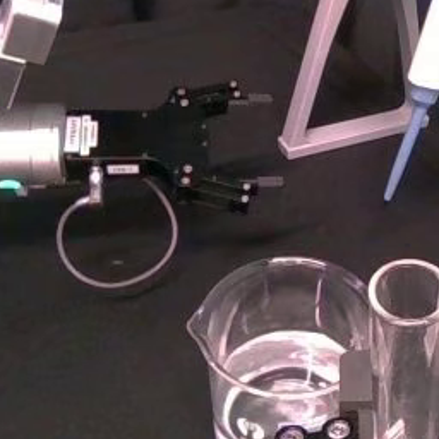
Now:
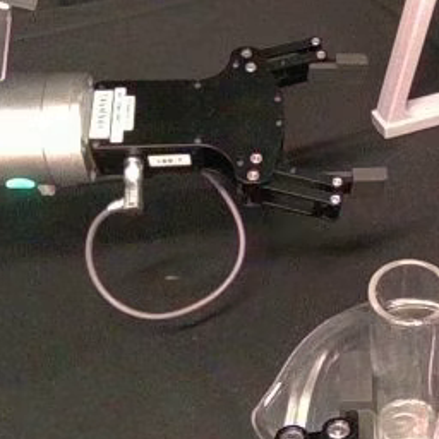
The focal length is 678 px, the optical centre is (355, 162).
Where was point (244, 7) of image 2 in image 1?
[174, 48]
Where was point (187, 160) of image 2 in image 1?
[136, 169]
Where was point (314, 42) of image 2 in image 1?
[232, 84]
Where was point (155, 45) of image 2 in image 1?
[97, 78]
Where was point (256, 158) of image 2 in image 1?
[188, 168]
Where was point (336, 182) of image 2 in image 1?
[246, 187]
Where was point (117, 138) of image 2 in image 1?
[85, 152]
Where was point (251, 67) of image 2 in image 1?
[184, 102]
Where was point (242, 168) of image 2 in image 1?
[177, 175]
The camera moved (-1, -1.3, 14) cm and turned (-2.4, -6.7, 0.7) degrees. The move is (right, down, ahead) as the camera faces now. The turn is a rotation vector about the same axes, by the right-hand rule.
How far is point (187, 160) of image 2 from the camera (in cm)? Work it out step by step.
Match in image 1: (136, 169)
Lens distortion: small
Corrected for the turn = (136, 169) rotated by (2.4, 6.7, -0.7) degrees = (221, 143)
Shift in x = 221 - 187 = 34 px
Pixels from centre = 221 - 355 = -134 px
Depth = (focal length * move right - pixels from centre * move ahead) / shift = (678 * (-1) - (-134) * 14) / 34 = (-678 - (-1876)) / 34 = 1198 / 34 = 35.2 cm
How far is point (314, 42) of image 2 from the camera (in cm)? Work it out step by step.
Match in image 1: (232, 84)
Lens distortion: small
Corrected for the turn = (232, 84) rotated by (2.4, 6.7, -0.7) degrees = (311, 57)
Shift in y = 57 - 42 = 15 px
Pixels from centre = 57 - 162 = -105 px
Depth = (focal length * move down - pixels from centre * move ahead) / shift = (678 * (-1.3) - (-105) * 14) / 15 = (-881.4 - (-1470)) / 15 = 588.6 / 15 = 39.2 cm
